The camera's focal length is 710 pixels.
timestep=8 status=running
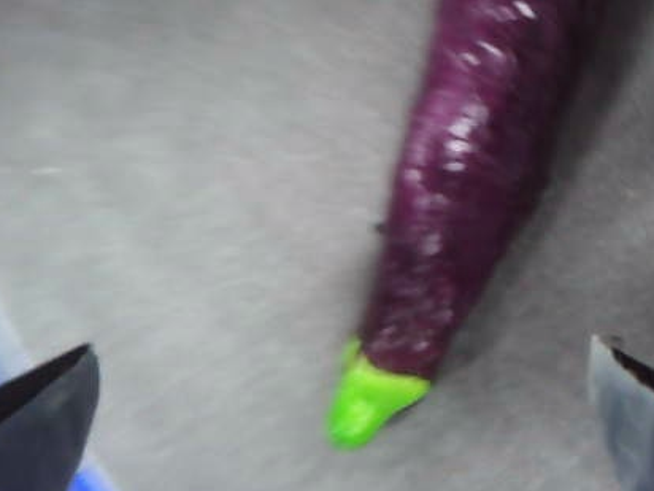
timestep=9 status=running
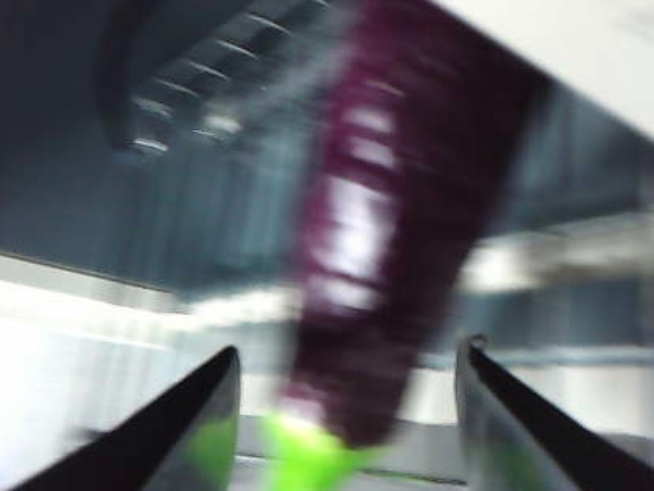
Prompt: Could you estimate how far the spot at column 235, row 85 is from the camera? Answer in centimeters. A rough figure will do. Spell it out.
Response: Thirty-six centimetres.

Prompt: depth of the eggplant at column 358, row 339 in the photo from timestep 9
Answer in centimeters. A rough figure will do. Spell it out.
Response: Fourteen centimetres.

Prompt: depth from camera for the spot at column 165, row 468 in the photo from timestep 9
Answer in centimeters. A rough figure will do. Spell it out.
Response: Nine centimetres.

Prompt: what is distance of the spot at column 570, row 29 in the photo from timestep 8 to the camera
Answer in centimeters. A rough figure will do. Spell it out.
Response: Fifteen centimetres.

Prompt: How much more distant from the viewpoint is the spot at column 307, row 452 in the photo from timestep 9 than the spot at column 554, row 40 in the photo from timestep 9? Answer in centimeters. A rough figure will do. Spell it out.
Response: Six centimetres.

